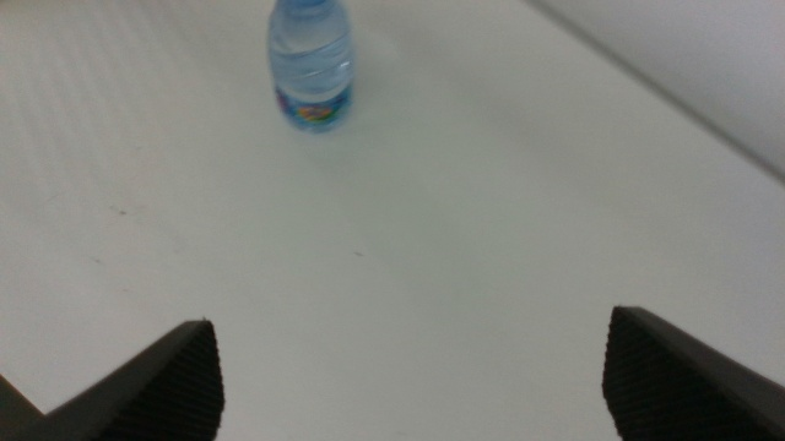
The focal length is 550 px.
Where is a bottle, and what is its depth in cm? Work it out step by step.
Position in the image: (310, 67)
Edges: (270, 66), (353, 66)
Size in the image = 353 − 270 = 83 px
True size ≈ 6.6 cm
Depth = focal length × true size ÷ size in the image = 550 × 6.6 ÷ 83 = 43.7 cm
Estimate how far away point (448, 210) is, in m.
0.470
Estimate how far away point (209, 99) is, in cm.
47.6
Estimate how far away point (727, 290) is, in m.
0.473
